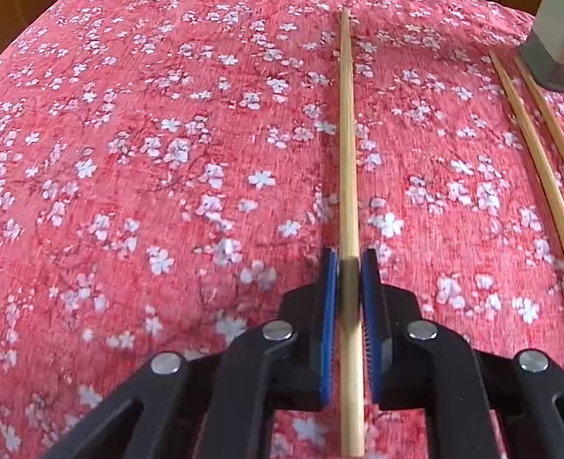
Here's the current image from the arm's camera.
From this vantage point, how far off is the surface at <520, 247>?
13.1 centimeters

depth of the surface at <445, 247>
13.4 centimeters

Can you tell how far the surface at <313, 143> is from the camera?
16.3 centimeters

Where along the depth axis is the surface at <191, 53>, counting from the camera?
20.4 centimeters

